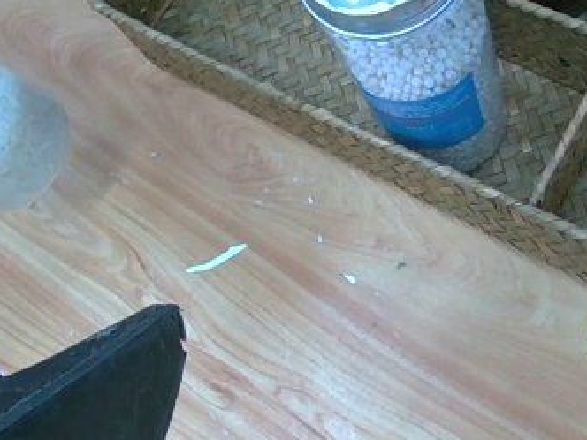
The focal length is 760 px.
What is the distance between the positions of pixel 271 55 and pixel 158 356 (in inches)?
11.83

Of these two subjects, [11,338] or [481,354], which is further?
[11,338]

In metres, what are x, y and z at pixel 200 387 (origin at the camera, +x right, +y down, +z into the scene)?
(-0.043, 0.082, 0.380)

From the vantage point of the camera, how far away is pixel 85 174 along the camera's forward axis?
1.441 ft

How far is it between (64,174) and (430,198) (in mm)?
211

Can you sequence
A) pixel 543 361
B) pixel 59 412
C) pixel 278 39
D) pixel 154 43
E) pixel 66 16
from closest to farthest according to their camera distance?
1. pixel 59 412
2. pixel 543 361
3. pixel 154 43
4. pixel 278 39
5. pixel 66 16

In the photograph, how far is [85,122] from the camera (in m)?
0.45

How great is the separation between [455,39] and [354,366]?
166mm

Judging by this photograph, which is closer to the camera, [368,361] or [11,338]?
[368,361]

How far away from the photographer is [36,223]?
44.1 cm

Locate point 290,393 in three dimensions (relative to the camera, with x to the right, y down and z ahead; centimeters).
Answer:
(0.0, 8.2, 36.3)

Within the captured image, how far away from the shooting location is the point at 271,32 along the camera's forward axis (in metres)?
0.42

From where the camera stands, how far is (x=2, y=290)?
43.6 centimetres

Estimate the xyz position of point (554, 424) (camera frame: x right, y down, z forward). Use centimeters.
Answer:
(11.4, 9.0, 31.7)

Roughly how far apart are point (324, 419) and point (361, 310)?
0.05m

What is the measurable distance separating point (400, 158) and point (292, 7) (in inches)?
5.74

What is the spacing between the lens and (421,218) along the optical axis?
1.197ft

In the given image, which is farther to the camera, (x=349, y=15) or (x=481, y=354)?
(x=481, y=354)

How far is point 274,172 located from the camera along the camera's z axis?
15.73 inches

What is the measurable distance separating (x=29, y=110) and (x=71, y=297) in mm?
109

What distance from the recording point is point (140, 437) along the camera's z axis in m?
0.13

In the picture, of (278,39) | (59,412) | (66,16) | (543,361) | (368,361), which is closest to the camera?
(59,412)

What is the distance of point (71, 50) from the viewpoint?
468 millimetres
